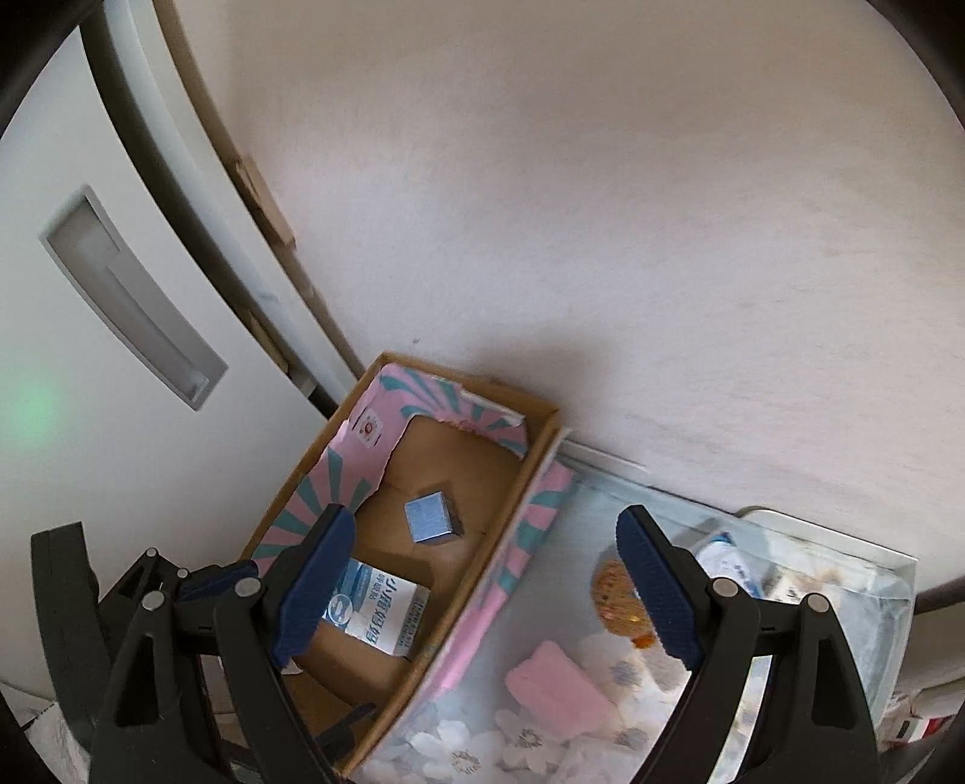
(1) in camera coordinates (x forward, y left, z up), what is the position of the brown knitted toy? use centimetres.
Solution: 24.0, -9.6, -13.4
